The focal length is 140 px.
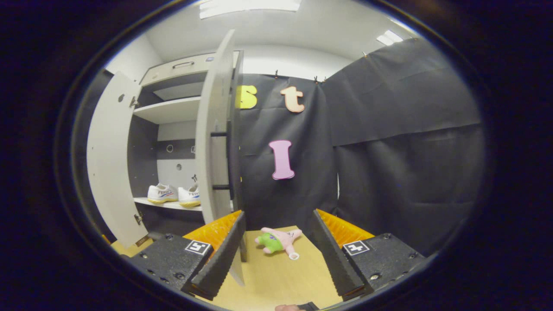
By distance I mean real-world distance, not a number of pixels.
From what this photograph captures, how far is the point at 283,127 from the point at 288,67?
29.48 inches

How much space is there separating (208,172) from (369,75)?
104.1cm

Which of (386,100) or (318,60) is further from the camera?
(318,60)

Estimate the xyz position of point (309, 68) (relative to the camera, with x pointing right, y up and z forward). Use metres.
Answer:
(0.330, 1.051, 1.093)

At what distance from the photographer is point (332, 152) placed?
103.6 cm

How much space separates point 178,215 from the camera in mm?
559

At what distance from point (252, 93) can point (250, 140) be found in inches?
17.54

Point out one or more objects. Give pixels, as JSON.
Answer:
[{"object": "tabletop", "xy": [276, 280]}]

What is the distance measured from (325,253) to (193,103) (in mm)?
597

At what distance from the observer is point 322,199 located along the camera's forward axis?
1.021 meters

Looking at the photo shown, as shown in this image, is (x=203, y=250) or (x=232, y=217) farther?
(x=232, y=217)

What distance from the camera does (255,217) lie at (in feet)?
2.983

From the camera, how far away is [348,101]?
83.1cm

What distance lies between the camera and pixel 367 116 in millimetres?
707

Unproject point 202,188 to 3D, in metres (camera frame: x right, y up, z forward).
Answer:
(-0.105, -0.047, 0.171)

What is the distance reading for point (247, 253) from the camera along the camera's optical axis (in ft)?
1.762

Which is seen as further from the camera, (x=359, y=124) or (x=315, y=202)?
(x=315, y=202)

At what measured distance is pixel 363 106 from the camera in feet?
2.362
